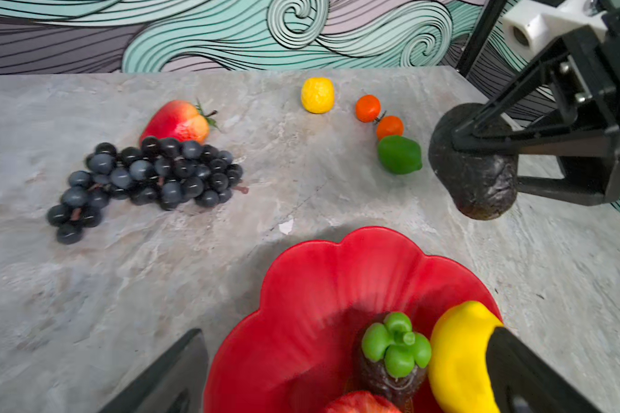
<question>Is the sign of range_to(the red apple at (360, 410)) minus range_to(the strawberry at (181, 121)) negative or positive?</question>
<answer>Negative.</answer>
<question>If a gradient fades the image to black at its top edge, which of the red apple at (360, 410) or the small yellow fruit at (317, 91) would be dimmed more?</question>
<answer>The small yellow fruit.</answer>
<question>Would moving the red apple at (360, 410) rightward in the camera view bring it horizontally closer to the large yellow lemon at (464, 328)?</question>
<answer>Yes.</answer>
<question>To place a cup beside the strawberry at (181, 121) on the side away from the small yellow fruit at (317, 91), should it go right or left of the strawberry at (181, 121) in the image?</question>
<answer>Left.</answer>
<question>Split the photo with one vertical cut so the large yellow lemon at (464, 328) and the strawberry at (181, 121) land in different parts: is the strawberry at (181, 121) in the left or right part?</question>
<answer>Left.</answer>
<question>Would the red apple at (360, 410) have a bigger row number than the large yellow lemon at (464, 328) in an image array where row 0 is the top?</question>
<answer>Yes.</answer>
